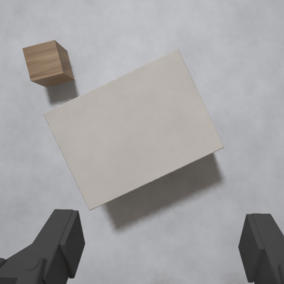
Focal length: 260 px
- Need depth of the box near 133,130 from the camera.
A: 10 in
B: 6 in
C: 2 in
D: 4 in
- A: 10 in
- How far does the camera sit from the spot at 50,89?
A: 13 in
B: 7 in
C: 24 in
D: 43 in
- A: 13 in
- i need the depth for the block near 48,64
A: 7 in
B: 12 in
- B: 12 in
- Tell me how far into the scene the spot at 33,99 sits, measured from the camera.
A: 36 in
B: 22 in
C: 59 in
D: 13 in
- D: 13 in
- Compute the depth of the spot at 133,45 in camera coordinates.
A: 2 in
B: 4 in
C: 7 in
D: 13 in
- D: 13 in
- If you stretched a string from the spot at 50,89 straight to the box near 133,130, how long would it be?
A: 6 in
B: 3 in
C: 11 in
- A: 6 in
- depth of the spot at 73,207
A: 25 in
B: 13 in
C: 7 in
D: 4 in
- B: 13 in
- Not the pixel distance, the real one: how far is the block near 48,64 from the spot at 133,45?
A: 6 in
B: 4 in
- B: 4 in
